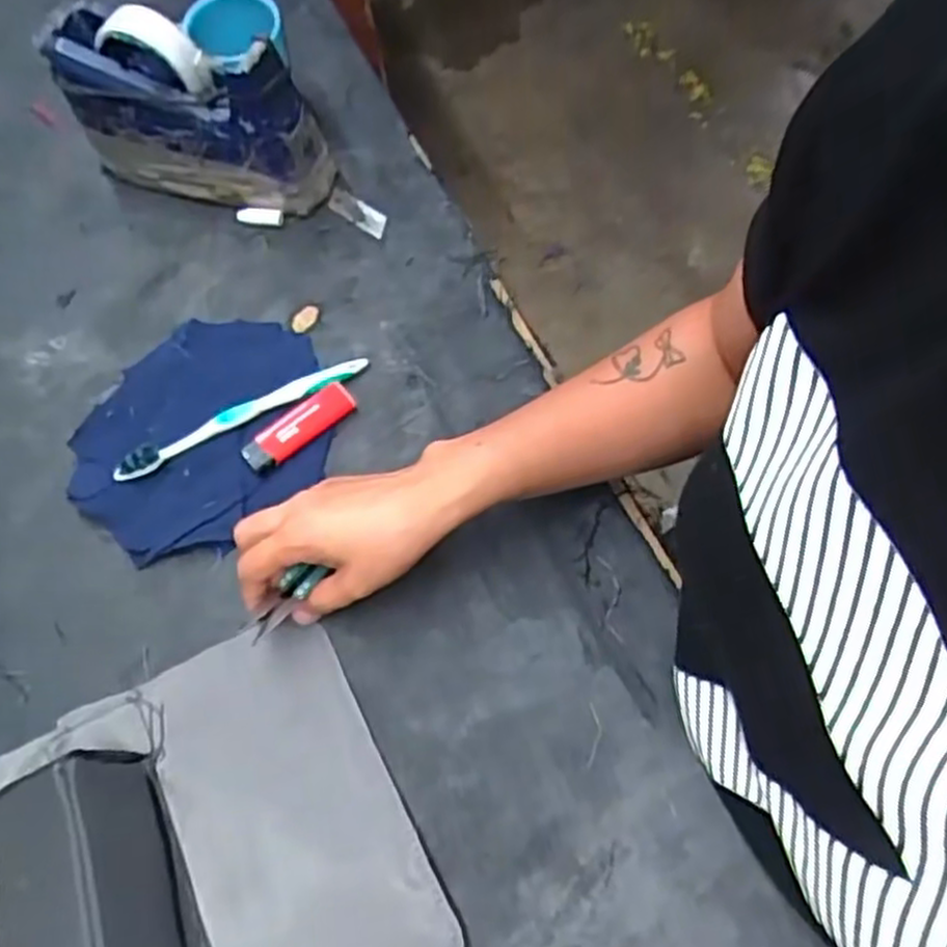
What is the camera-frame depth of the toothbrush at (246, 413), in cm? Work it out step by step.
Edge pixels: (113, 476), (366, 358)
Physical span across the line of sight: about 18.8 cm
Apparent span = sqrt((366 - 113)^2 + (476 - 358)^2) = 279 px
Focal length: about 800 px
Depth = focal length * physical span / apparent span = 800 * 18.8 / 279 = 53.9 cm
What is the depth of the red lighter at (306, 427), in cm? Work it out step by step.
Edge pixels: (247, 464), (349, 392)
Physical span across the line of sight: about 8.3 cm
Apparent span = sqrt((349 - 247)^2 + (464 - 392)^2) = 125 px
Depth = focal length * physical span / apparent span = 800 * 8.3 / 125 = 53.1 cm
